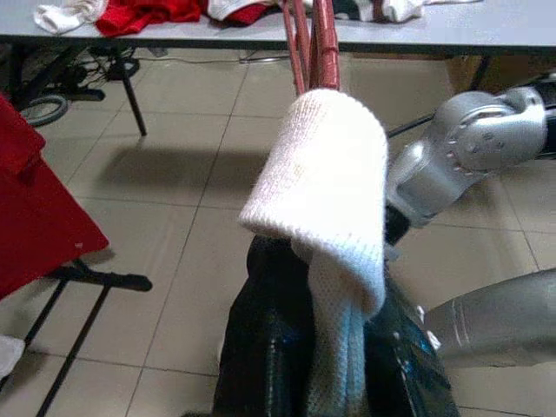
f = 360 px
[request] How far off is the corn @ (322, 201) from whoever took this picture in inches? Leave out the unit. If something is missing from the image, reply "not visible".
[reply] not visible
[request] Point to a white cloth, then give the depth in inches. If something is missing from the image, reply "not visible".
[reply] (327, 191), 2.2 inches
